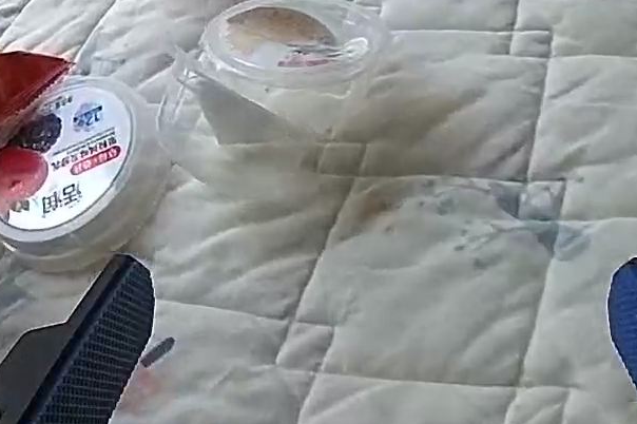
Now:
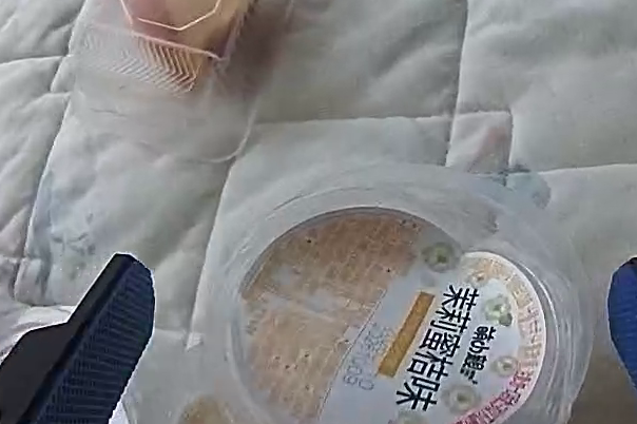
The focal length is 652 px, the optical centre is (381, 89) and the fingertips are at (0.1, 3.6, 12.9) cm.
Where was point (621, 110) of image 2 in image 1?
[438, 6]
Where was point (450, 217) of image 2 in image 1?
[334, 25]
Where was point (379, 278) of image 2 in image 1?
[292, 39]
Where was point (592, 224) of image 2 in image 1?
[411, 52]
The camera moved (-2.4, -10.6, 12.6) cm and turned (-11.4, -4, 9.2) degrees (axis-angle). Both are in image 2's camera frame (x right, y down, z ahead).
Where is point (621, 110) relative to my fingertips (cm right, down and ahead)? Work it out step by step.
Same point in image 1: (438, 6)
Lens distortion: small
Corrected for the turn = (438, 6) rotated by (11.4, 4, -9.2) degrees = (462, -144)
Disparity in y = -144 − 110 = -254 px
Pixels from centre = -144 − 89 = -233 px
Depth = (focal length × move down − pixels from centre × move ahead) / disparity = (652 × (-10.6) − (-233) × 12.6) / (-254) = (-6911.2 − (-2935.8)) / (-254) = -3975.4 / (-254) = 15.7 cm
Right of the camera ≈ 6.0 cm
Down from the camera ≈ 0.5 cm
From the fingertips = (right, down, depth) − fingertips = (6.0, 0.5, 15.7) − (0.1, 3.6, 12.9) = (5.9, -3.1, 2.8) cm
Between the fingers? no
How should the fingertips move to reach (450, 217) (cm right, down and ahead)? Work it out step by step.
Same point in image 1: (334, 25)
Lens distortion: small
Corrected for the turn = (334, 25) rotated by (11.4, 4, -9.2) degrees = (358, -104)
Disparity in y = -104 − 217 = -321 px
Pixels from centre = -104 − 89 = -193 px
Depth = (focal length × move down − pixels from centre × move ahead) / disparity = (652 × (-10.6) − (-193) × 12.6) / (-321) = (-6911.2 − (-2431.8)) / (-321) = -4479.4 / (-321) = 14.0 cm
Right of the camera = (x − centre x) × depth / focal length = (450 − 381) × 14.0 / 652 = 1.5 cm
Down from the camera = (y − centre y) × depth / focal length = (217 − 89) × 14.0 / 652 = 2.7 cm
From the fingertips = (right, down, depth) − fingertips = (1.5, 2.7, 14.0) − (0.1, 3.6, 12.9) = (1.4, -0.9, 1.1) cm
Between the fingers? maybe
